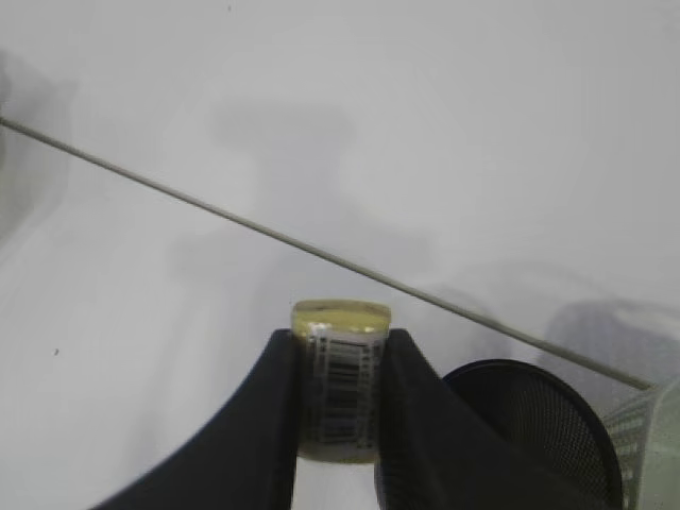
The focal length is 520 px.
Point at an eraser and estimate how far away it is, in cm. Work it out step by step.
Location: (340, 380)
Edge pixels: (341, 300), (341, 462)
Size in pixels = 462 − 300 = 162 px
True size ≈ 3.3 cm
Depth = focal length × true size ÷ size in pixels = 520 × 3.3 ÷ 162 = 10.6 cm
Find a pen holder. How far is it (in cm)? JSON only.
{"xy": [537, 426], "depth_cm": 22.0}
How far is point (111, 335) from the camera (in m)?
0.300
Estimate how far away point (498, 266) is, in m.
0.331
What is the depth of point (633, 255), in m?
0.338
